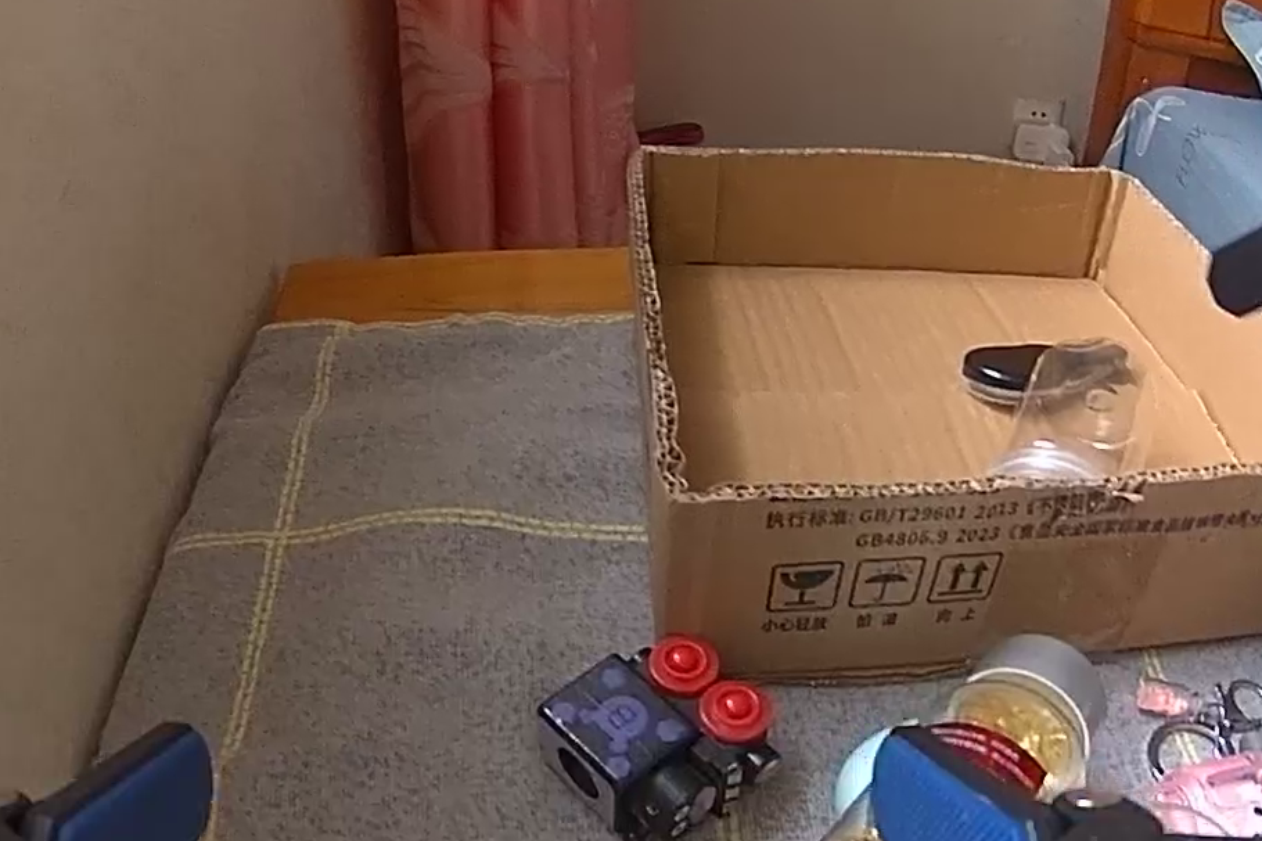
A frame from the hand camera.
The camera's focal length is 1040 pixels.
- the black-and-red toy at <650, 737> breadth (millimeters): 53
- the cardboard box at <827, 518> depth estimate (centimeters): 25.9
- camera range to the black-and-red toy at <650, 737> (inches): 10.3
